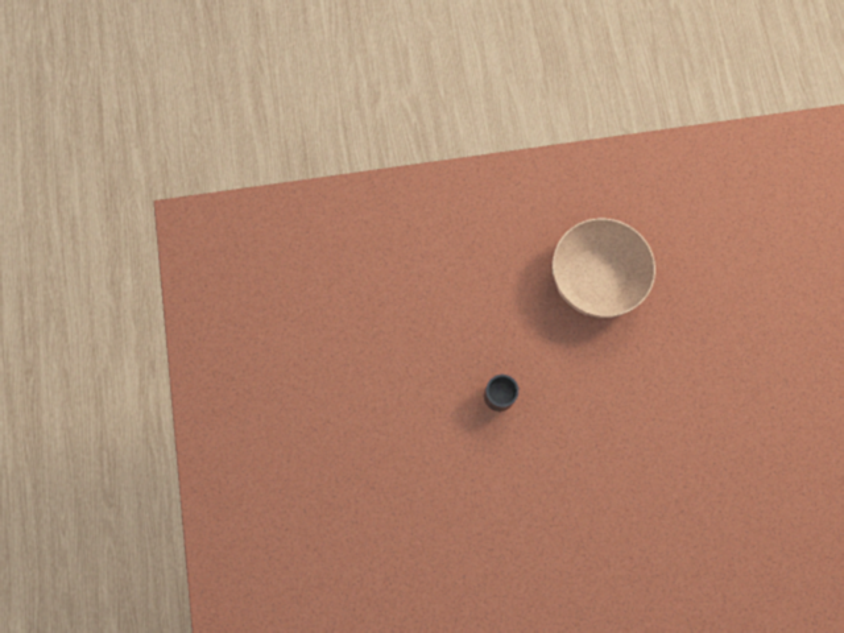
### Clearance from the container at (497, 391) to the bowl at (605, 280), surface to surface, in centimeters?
about 10.2 cm

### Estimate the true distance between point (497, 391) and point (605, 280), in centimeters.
about 17.5 cm

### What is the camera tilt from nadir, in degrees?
about 14°

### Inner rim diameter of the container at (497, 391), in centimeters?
about 2.9 cm

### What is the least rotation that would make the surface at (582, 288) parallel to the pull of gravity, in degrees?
about 89°

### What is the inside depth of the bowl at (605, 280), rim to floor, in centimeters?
about 4.0 cm

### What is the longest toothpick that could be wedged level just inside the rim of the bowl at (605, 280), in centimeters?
about 10.7 cm

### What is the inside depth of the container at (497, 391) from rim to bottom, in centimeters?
about 3.4 cm

